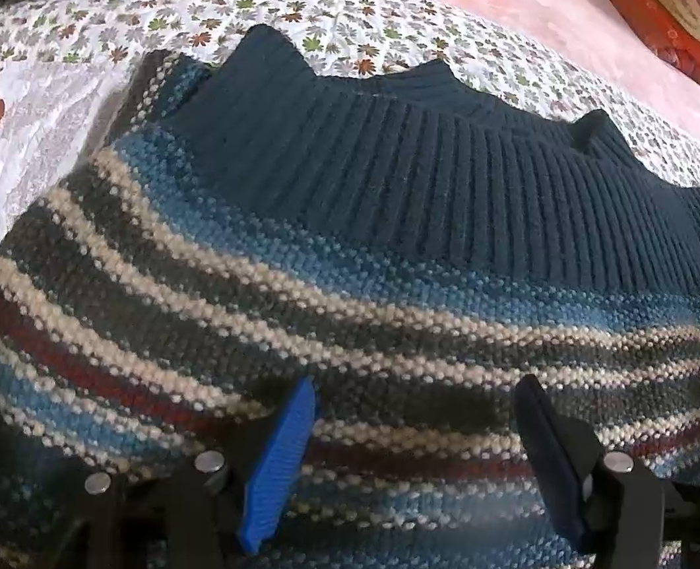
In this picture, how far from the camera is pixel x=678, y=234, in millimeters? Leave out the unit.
173
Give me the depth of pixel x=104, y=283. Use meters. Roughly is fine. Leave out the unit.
0.11
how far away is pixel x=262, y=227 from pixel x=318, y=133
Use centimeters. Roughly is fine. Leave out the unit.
5
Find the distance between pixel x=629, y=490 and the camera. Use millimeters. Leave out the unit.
56
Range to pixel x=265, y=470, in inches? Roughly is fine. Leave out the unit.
3
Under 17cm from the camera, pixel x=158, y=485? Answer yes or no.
Yes
